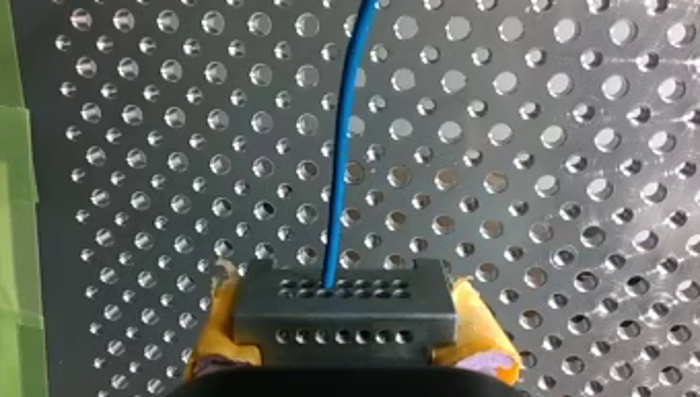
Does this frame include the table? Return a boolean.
true
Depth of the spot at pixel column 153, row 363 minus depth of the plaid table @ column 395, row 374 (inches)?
I can't spot any plaid table.
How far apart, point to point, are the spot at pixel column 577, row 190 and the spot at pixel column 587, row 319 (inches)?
about 2.3 inches
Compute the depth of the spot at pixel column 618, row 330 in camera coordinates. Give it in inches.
about 10.6 inches
